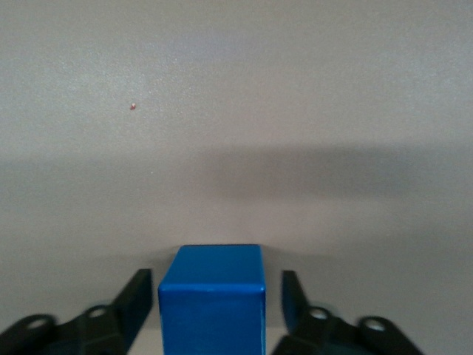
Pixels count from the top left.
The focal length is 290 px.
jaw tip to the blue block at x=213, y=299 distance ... 31 millimeters
